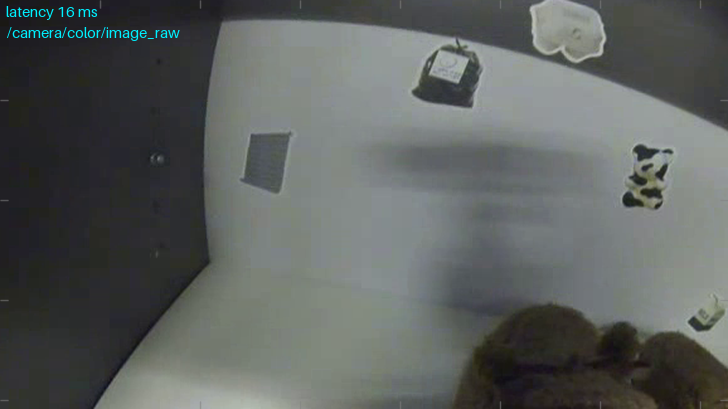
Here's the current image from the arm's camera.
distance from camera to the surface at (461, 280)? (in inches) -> The picture puts the surface at (461, 280) at a depth of 10.7 inches.
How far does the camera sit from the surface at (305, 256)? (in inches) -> The surface at (305, 256) is at a depth of 11.4 inches.
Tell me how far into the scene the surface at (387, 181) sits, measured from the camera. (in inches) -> The picture puts the surface at (387, 181) at a depth of 10.1 inches.
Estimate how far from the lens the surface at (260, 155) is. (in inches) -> In this image, the depth of the surface at (260, 155) is roughly 10.5 inches.
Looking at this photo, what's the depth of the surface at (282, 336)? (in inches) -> The depth of the surface at (282, 336) is 9.3 inches.
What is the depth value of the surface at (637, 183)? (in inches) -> The surface at (637, 183) is at a depth of 8.6 inches.
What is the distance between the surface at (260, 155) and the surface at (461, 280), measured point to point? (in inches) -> The surface at (260, 155) and the surface at (461, 280) are 6.7 inches apart.
